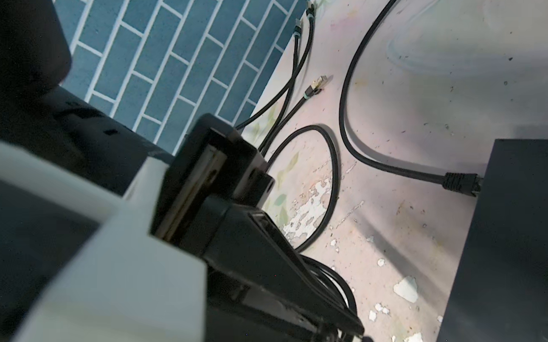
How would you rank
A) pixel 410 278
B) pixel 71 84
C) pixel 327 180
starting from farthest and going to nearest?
pixel 71 84 > pixel 327 180 > pixel 410 278

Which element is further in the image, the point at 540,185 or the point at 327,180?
the point at 327,180

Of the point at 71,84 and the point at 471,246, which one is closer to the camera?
the point at 471,246

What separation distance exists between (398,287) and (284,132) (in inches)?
11.75

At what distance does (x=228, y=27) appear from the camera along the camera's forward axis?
600 millimetres

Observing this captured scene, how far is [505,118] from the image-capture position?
0.181 meters

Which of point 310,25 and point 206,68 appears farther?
point 206,68

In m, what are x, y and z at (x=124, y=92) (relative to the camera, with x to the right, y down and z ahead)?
(-0.268, -0.134, 0.595)

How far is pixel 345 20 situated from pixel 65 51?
0.387 metres

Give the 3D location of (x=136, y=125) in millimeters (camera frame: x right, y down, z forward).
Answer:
(-260, -81, 623)

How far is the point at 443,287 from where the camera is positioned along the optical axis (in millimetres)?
178

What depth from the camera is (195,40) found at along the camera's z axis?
59.3 centimetres

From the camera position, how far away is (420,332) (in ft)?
0.592

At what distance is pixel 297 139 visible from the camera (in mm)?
416

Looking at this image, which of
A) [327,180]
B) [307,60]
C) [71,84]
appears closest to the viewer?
[327,180]

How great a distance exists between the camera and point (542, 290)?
11.6cm

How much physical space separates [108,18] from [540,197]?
633 millimetres

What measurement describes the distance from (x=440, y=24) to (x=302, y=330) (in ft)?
0.940

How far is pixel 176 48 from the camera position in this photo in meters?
0.591

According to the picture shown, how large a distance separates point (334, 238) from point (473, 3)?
24.2cm

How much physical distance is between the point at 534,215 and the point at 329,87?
299 millimetres

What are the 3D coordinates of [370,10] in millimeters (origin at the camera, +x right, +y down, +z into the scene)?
(131, -198, 375)

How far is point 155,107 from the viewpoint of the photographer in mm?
619
